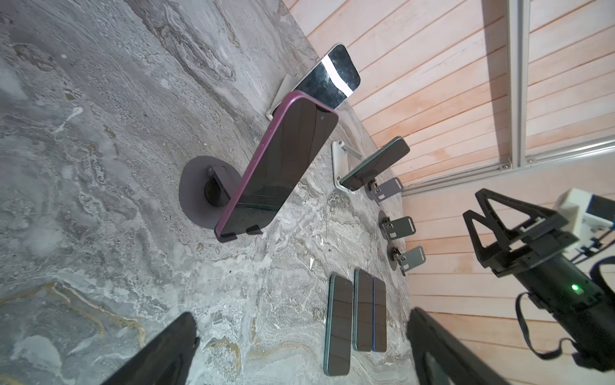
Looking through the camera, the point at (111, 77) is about 0.203 meters away.
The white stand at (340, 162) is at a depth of 0.514 meters.
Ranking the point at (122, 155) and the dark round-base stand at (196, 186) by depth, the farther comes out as the dark round-base stand at (196, 186).
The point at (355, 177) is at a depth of 0.470 meters.
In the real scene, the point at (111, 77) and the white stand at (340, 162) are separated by 0.414 meters, point to point.
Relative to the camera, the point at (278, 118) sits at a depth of 0.151 meters.
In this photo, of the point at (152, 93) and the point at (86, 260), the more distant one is the point at (152, 93).
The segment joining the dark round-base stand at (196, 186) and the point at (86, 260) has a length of 0.107 meters.
